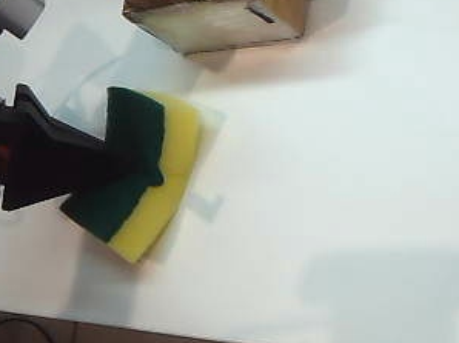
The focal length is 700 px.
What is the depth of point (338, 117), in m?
0.38
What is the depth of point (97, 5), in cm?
52.1
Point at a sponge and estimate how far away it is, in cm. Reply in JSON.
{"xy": [154, 128], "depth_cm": 42.6}
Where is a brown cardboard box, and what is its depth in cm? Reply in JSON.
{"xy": [227, 13], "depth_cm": 38.2}
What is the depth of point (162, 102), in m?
0.44
